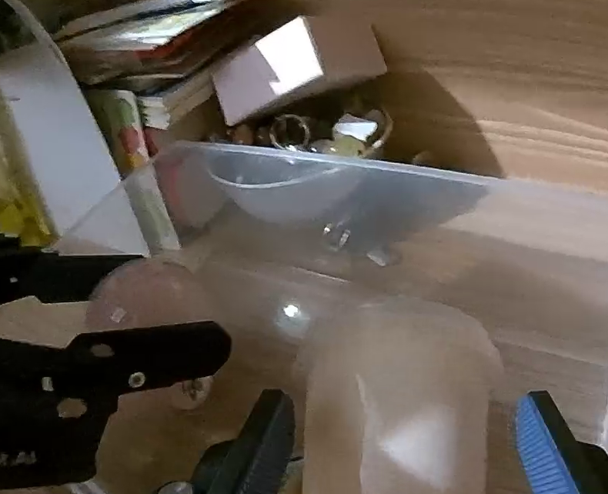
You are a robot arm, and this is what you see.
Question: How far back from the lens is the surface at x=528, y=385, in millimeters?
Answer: Roughly 175mm from the viewpoint.

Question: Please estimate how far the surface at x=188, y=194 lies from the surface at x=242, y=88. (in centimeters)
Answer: Best guess: 6.7cm.

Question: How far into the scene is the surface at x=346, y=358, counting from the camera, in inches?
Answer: It's about 5.2in away.

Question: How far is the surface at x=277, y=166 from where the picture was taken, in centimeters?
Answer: It's about 21.9cm away.

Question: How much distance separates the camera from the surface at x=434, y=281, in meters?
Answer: The surface at x=434, y=281 sits about 0.217m away.

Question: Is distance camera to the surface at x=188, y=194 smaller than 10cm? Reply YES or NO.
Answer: NO

